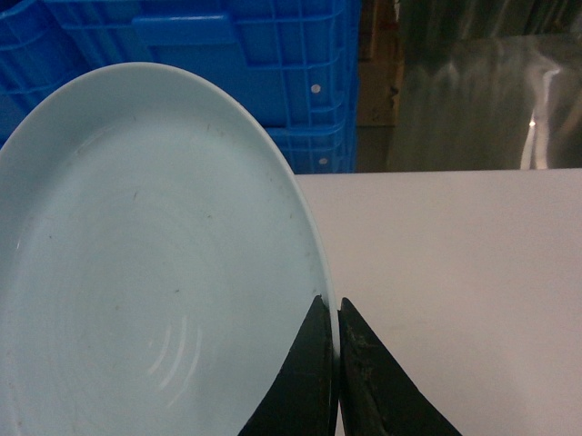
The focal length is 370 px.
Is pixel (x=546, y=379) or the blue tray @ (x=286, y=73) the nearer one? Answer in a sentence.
Comparing how far pixel (x=546, y=379) and the blue tray @ (x=286, y=73) are from the camera, the nearer is pixel (x=546, y=379).
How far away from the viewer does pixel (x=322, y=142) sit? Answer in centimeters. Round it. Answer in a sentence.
Pixel (x=322, y=142) has a depth from the camera of 44 centimeters.
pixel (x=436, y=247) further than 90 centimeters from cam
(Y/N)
N
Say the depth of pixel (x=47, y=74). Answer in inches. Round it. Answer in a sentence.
The camera is separated from pixel (x=47, y=74) by 16 inches.
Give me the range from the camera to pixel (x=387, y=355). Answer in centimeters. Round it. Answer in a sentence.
From where the picture was taken, pixel (x=387, y=355) is about 8 centimeters away.
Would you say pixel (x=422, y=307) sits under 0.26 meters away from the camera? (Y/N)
N
